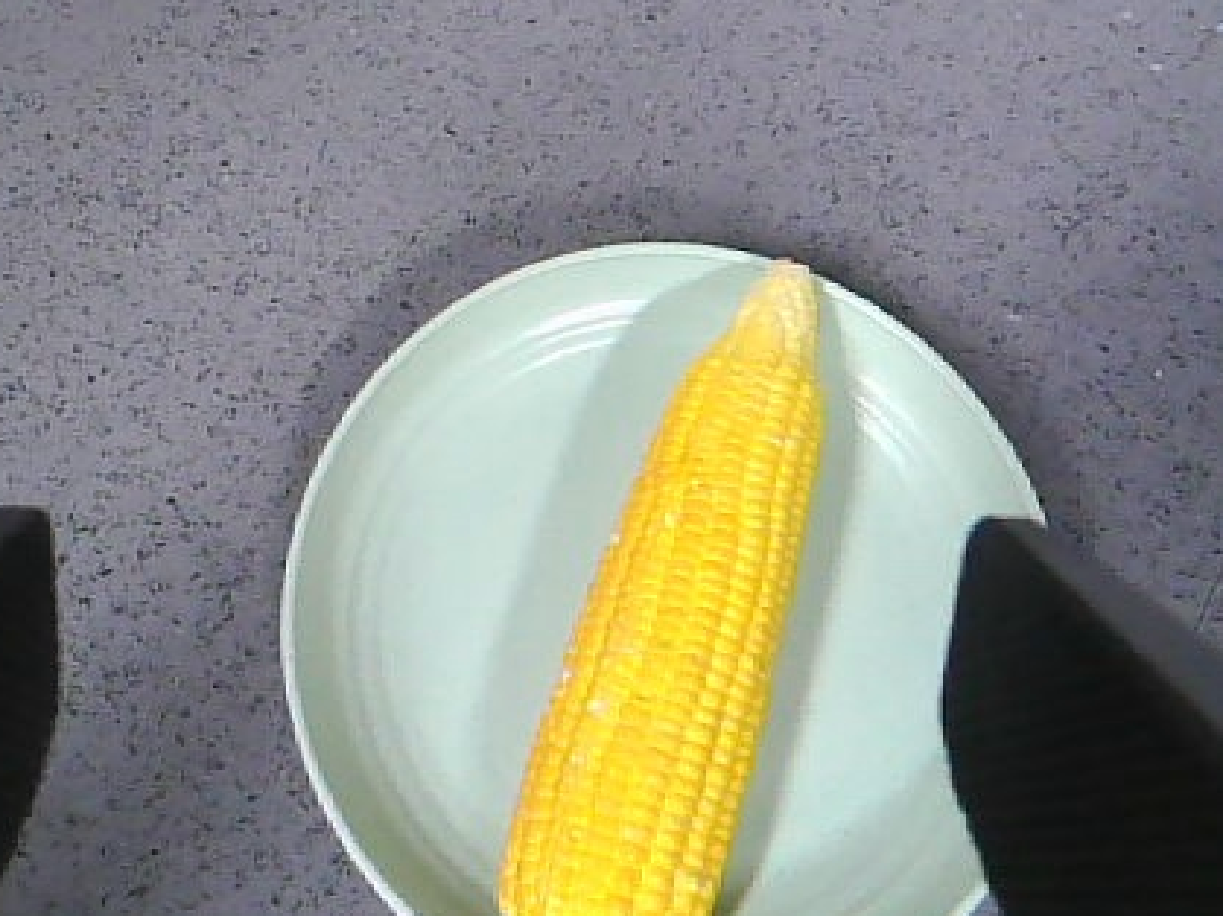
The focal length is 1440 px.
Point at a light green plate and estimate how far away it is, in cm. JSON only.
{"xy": [474, 476], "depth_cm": 40.2}
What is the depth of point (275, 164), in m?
0.457
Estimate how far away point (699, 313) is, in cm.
40.8
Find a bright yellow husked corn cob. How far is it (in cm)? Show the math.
Location: (637, 777)
Edges: (589, 598), (775, 650)
Apparent size = sqrt((775 - 589)^2 + (650 - 598)^2) = 193 px
True size: about 4.6 cm
Distance from the camera = focal length * true size / apparent size = 1440 * 4.6 / 193 = 34.3 cm
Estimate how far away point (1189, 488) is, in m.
0.396
